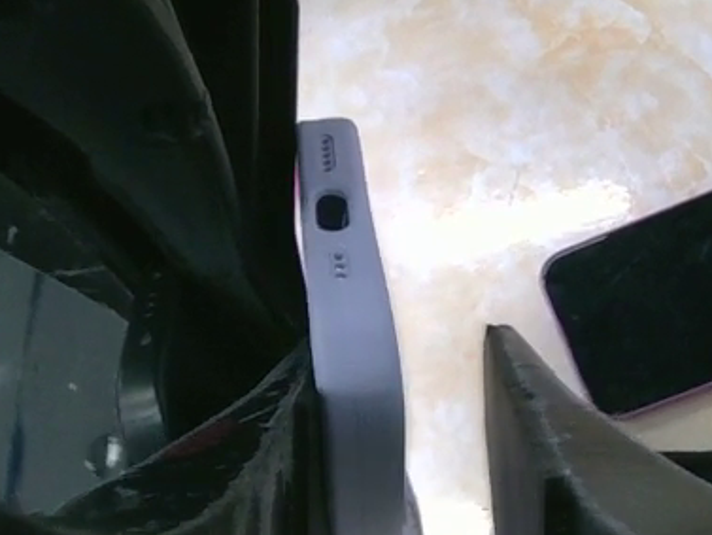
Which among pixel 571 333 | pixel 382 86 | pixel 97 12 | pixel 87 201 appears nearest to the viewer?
pixel 97 12

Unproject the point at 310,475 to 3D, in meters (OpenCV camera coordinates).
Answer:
(-0.005, 0.023, 0.094)

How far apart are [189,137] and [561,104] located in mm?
282

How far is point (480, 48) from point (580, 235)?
0.364ft

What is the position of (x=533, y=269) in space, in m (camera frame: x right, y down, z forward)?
(0.075, 0.001, 0.338)

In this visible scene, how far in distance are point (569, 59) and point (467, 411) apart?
0.167 meters

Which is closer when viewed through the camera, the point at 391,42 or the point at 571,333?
the point at 571,333

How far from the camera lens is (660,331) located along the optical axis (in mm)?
300

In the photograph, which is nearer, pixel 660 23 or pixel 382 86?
pixel 660 23

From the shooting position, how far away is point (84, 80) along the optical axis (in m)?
0.092

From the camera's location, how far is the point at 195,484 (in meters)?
0.081

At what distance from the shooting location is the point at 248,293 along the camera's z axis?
137 millimetres

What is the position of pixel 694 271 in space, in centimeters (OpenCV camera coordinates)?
(13.0, 0.2, 30.3)

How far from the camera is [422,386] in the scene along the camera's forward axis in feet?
1.111

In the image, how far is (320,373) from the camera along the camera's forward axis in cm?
11.4

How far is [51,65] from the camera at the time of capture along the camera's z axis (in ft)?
0.287

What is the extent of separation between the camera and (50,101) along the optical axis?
3.73 inches

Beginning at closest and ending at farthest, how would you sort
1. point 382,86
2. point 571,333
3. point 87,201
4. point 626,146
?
point 87,201
point 571,333
point 626,146
point 382,86

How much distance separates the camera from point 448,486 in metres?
0.320

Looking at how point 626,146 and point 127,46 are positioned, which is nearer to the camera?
point 127,46

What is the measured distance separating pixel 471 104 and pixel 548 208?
2.64 inches

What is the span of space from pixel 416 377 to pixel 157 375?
23.0 centimetres

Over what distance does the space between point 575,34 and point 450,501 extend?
0.216m
